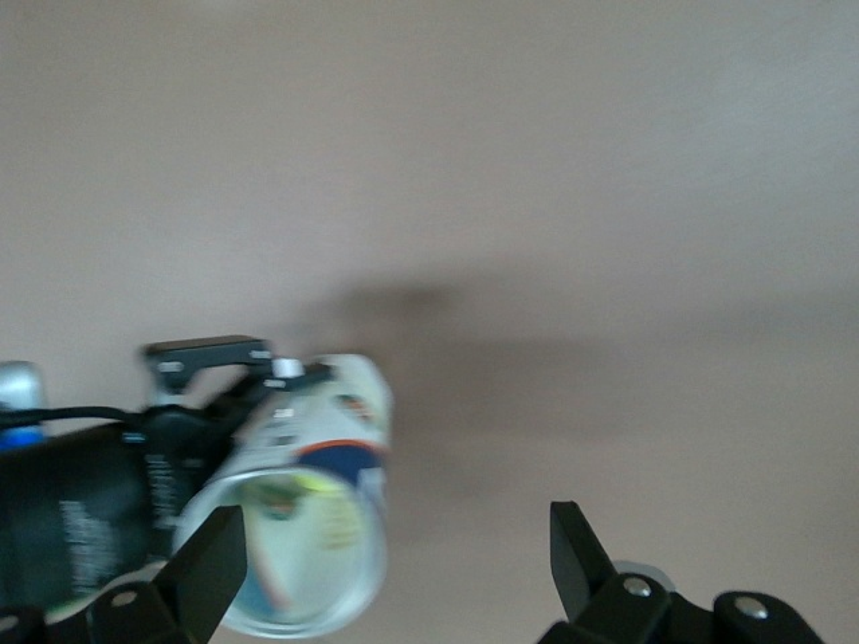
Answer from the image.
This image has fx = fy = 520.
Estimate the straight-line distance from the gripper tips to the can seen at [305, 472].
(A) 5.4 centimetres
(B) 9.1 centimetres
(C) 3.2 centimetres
(A) 5.4 centimetres
